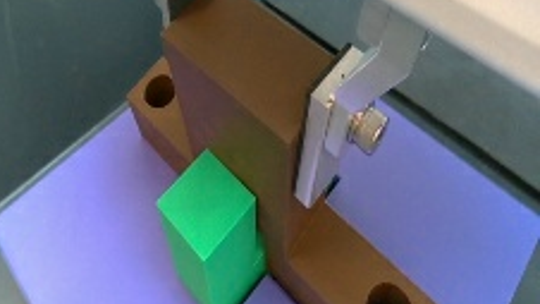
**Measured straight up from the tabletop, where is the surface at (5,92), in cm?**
4.9 cm

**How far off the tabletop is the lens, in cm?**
23.2 cm

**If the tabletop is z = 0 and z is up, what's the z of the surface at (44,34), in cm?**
6.3 cm

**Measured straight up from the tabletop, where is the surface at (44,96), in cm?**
3.4 cm

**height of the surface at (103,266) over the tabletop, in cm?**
5.2 cm

